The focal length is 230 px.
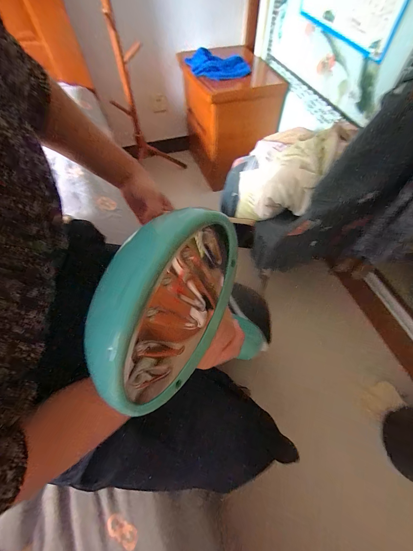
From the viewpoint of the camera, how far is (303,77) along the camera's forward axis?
111.6cm

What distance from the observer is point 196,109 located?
1255 millimetres

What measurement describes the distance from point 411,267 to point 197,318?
1.04 m

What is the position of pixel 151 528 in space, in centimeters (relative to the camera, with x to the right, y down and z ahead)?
(-8.5, 40.2, 35.1)

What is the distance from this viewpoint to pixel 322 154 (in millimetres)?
625

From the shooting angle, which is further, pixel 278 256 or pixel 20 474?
pixel 278 256

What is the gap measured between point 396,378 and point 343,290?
431mm

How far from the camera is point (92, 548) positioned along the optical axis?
32.6cm

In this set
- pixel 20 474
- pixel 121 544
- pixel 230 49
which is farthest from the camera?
pixel 230 49

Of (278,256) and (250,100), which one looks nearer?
(278,256)

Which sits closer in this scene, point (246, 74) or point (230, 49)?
point (246, 74)

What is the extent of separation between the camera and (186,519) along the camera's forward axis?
15.37 inches

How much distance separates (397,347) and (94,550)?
1173mm

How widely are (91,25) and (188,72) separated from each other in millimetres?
410

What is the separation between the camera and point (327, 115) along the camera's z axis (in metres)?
1.01

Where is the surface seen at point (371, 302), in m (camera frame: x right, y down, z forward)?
(0.767, 0.135, 1.031)

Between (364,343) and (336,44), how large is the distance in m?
1.17

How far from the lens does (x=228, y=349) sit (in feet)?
0.73

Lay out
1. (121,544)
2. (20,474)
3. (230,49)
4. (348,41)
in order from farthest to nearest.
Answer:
(230,49), (348,41), (121,544), (20,474)

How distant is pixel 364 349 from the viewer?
0.96 meters

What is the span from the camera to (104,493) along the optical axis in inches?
14.42

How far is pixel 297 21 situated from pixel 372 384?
1527 mm

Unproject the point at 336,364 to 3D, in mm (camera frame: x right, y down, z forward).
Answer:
(565, 389, 954)
